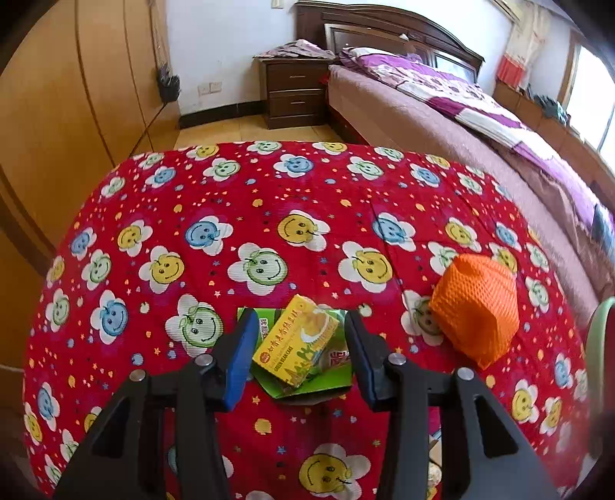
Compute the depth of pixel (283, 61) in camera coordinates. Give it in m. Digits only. 1.079
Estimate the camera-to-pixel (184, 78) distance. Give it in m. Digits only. 1.186
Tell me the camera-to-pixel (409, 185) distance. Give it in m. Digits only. 0.216
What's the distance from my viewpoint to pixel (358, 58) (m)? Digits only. 1.064
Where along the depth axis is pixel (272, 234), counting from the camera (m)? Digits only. 0.170
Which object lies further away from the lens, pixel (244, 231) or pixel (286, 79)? pixel (286, 79)
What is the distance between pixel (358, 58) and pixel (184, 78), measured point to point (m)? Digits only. 1.207
